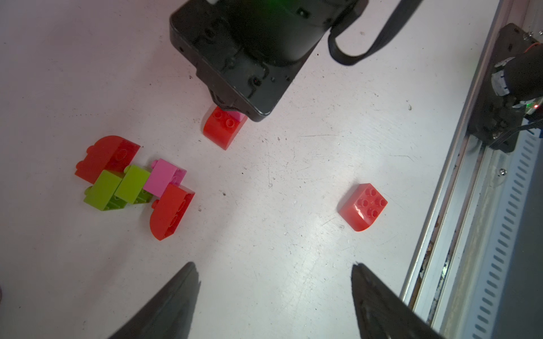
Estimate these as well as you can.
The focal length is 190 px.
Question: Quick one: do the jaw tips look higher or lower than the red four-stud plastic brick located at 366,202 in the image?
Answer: Lower

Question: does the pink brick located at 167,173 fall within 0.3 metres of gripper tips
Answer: Yes

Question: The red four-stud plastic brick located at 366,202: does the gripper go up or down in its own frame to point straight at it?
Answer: Down

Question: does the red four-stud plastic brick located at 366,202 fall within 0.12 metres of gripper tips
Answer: No

